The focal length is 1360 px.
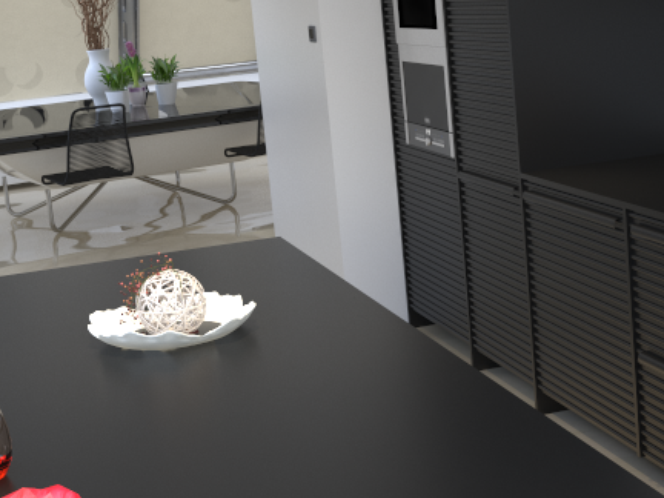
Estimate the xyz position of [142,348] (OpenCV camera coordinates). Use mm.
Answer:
(-368, 193, 2710)

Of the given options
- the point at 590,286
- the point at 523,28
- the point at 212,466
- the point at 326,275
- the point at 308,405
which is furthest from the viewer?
the point at 523,28

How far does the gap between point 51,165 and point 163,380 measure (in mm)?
6768

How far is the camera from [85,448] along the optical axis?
217 cm

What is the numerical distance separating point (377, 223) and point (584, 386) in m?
1.83

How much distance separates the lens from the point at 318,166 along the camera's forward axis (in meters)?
6.12

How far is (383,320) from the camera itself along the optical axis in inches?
109

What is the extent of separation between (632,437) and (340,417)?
204cm

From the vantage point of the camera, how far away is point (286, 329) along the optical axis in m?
2.77

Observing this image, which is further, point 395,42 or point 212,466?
point 395,42

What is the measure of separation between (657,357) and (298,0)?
2.87m

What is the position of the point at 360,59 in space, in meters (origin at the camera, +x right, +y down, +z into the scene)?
(0.12, -0.81, 5.80)

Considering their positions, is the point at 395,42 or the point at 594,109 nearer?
the point at 594,109

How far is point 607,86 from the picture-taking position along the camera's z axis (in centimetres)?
458

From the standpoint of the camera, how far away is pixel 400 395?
2.27m

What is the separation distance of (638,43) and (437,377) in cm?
257

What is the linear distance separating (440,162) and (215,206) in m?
4.79

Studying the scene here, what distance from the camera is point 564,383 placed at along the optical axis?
4456mm

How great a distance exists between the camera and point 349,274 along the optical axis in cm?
594

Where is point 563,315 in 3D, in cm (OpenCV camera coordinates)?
(75, 22, 438)

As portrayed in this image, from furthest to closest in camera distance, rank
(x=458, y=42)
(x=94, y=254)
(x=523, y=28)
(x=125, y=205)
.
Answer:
(x=125, y=205), (x=94, y=254), (x=458, y=42), (x=523, y=28)

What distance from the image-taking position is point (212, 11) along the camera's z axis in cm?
1290

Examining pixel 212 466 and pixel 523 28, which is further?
pixel 523 28
